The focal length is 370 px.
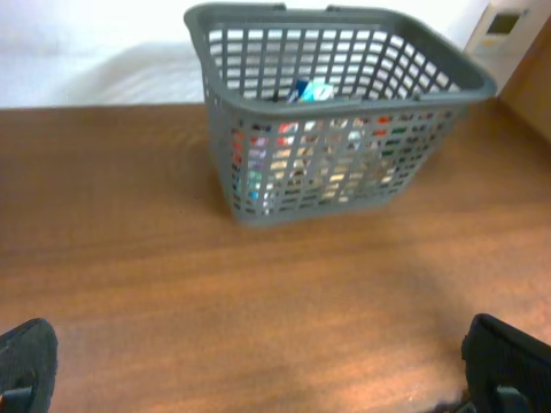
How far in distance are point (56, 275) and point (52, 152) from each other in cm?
28.4

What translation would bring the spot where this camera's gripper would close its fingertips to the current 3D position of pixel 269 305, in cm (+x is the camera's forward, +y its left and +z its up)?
(47.0, 0.9, -11.6)

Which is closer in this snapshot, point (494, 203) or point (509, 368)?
point (509, 368)

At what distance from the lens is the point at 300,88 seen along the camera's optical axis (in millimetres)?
686

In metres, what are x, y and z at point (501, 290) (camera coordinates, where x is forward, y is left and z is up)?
(0.650, -0.398, -0.149)

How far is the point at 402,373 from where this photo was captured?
525mm

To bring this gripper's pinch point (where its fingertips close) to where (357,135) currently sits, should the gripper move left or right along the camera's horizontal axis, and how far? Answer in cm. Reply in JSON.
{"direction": "right", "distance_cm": 11.8}

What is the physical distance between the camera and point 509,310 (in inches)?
24.60

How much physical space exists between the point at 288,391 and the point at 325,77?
569 millimetres

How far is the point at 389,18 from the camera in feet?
2.296

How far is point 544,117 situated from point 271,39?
856 mm

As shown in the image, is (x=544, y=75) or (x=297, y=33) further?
(x=544, y=75)

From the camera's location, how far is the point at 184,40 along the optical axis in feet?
2.519

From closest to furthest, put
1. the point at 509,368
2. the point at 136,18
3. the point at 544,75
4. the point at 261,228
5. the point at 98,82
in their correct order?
1. the point at 509,368
2. the point at 261,228
3. the point at 136,18
4. the point at 98,82
5. the point at 544,75

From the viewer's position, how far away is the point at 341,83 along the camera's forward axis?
76.6 centimetres

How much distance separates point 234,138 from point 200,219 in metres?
0.208

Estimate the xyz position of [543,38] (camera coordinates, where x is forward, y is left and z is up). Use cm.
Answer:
(100.1, -73.0, 45.9)

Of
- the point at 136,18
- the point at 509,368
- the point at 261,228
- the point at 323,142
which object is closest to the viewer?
the point at 509,368

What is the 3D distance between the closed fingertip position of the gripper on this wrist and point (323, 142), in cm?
43.6

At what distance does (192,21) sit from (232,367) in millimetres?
488

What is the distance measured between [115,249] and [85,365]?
0.180 m

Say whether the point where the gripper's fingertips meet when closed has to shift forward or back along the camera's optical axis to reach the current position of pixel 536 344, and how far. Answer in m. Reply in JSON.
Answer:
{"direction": "back", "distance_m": 0.017}

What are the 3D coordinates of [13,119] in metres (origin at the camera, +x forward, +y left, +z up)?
(0.749, 0.530, 0.175)

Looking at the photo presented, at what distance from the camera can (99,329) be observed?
0.502 metres

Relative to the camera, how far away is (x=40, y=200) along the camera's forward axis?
24.78 inches

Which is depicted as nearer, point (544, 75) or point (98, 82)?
point (98, 82)

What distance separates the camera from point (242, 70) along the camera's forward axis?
26.58 inches
